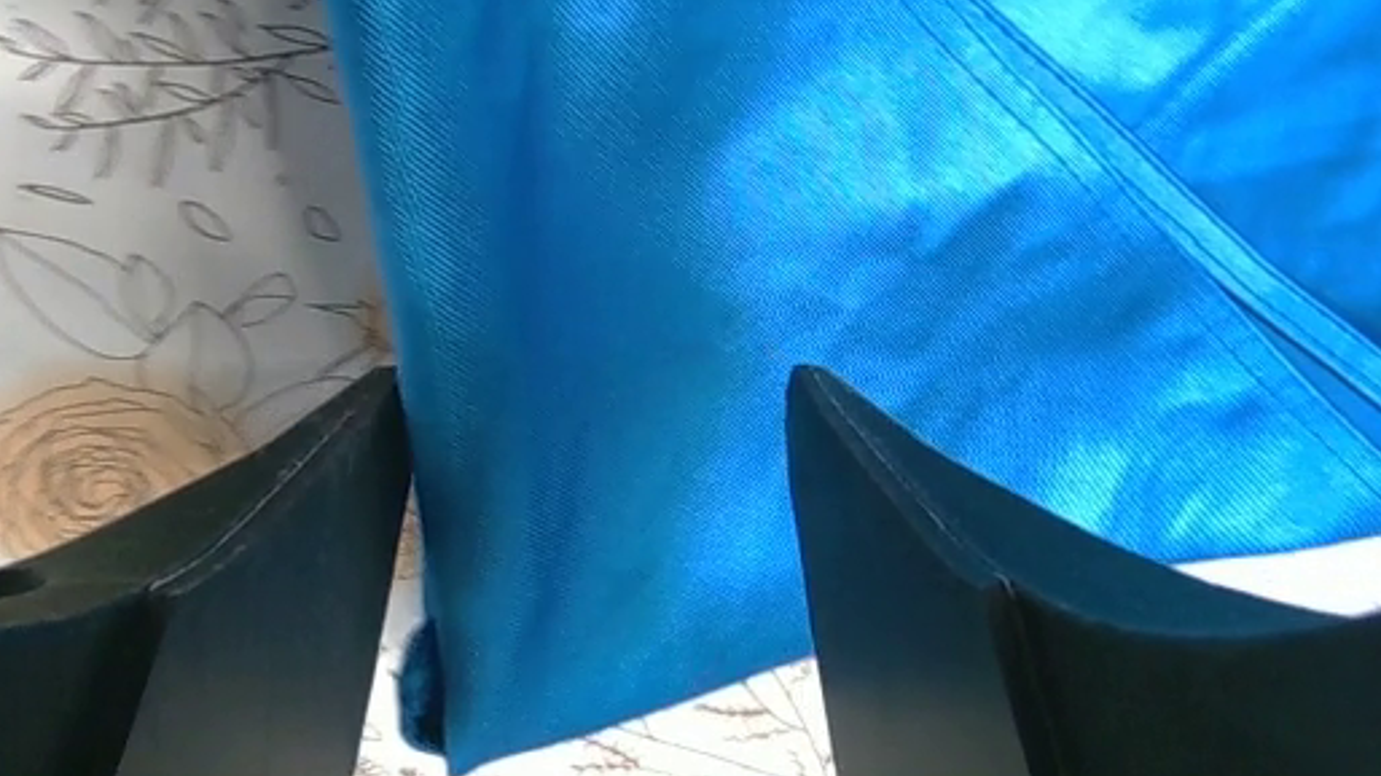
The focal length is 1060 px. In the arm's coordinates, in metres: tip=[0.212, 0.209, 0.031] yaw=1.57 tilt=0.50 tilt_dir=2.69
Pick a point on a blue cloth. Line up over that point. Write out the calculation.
Blue cloth: pixel (1051, 127)
Going straight down, the gripper lands at: (587, 357)
Error right in the image ≈ 0.077 m
Error up in the image ≈ 0.027 m
Image right, in the arm's axes = (cos(yaw), sin(yaw)) = (cos(1.57), sin(1.57)) = (0.001, 1.000)
Image up, in the arm's axes = (-sin(yaw), cos(yaw)) = (-1.000, 0.001)
Move = error right × image right + error up × image up = 0.077 × (0.001, 1.000) + 0.027 × (-1.000, 0.001) = (-0.027, 0.077) m
Target = tip + move = (0.212, 0.209) + (-0.027, 0.077) = (0.185, 0.286) m
Distance to move = √((-0.027)² + 0.077²) = 0.082 m
Already lined up (within 0.02 m)? 0.082 ≥ 0.02, so no
